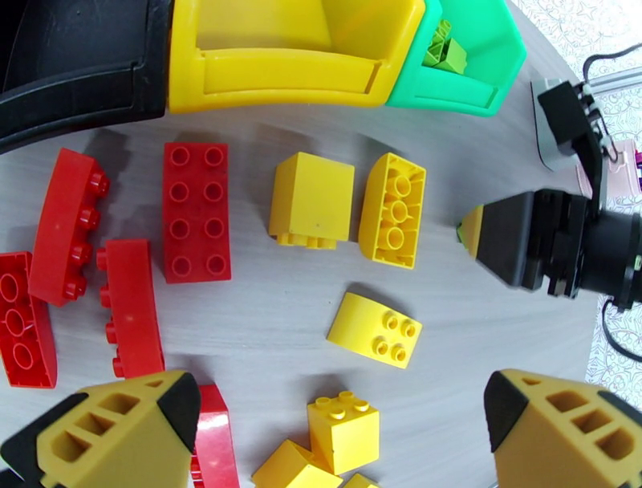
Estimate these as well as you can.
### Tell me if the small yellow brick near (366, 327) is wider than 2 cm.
Yep.

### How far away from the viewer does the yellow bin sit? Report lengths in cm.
~12.5 cm.

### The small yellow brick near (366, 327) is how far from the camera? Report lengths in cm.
~18.9 cm.

